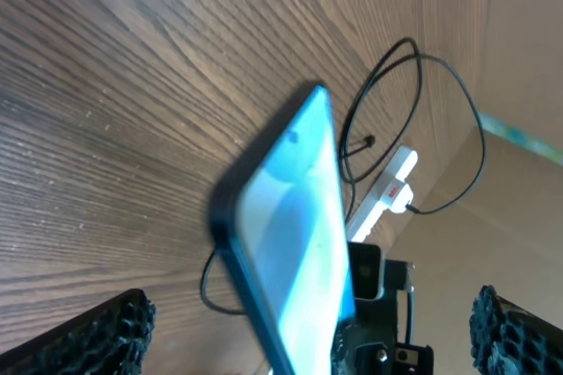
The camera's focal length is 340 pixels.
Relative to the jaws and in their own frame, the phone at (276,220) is 0.4 inches to the left, 1.0 inches up and 0.2 inches forward.
